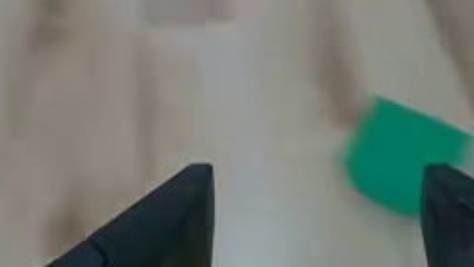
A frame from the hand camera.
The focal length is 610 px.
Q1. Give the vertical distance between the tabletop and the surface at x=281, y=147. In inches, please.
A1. 0.0 inches.

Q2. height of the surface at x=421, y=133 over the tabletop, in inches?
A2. 0.8 inches.

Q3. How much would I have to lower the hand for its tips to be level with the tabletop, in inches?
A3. 3.9 inches.

